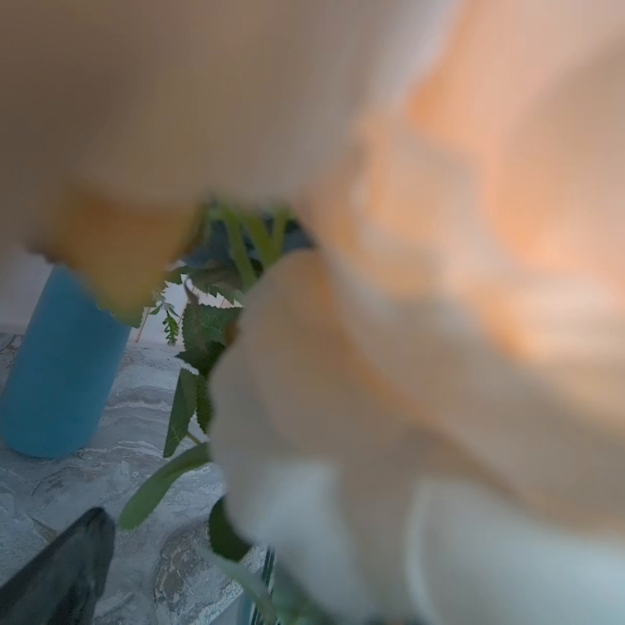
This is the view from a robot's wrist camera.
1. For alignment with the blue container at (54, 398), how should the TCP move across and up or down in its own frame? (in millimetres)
216mm to the left, then 124mm down
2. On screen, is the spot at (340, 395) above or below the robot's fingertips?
above
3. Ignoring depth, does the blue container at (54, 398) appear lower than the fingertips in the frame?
no
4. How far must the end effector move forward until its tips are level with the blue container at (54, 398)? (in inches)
8in
